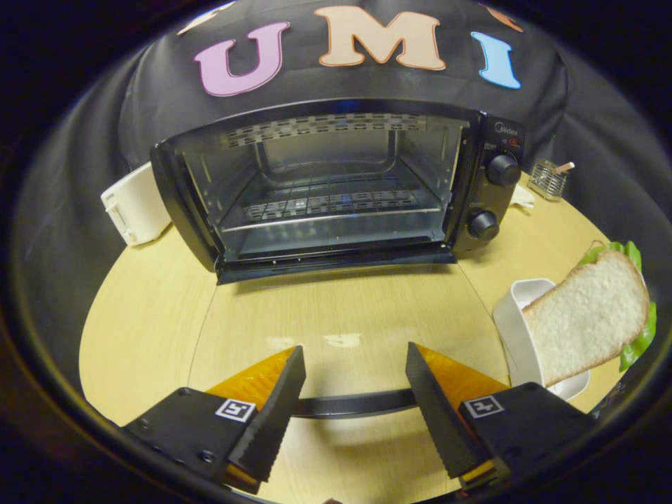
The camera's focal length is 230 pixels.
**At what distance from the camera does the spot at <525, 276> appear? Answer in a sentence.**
The camera is separated from the spot at <525, 276> by 21.8 cm.

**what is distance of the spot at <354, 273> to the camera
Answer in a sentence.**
The spot at <354, 273> has a depth from the camera of 26.4 cm.

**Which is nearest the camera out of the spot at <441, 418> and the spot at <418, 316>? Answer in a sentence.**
In the comparison between the spot at <441, 418> and the spot at <418, 316>, the closer to the camera is the spot at <441, 418>.

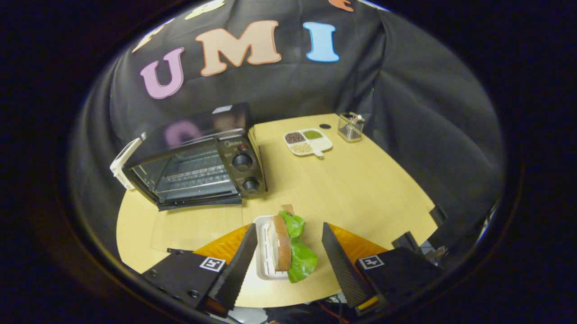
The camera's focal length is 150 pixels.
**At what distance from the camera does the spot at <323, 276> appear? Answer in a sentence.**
The camera is separated from the spot at <323, 276> by 18.7 cm.

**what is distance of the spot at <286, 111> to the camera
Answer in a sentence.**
The spot at <286, 111> has a depth from the camera of 67.3 cm.

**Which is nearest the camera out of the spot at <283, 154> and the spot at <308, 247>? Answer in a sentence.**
In the comparison between the spot at <283, 154> and the spot at <308, 247>, the closer to the camera is the spot at <308, 247>.

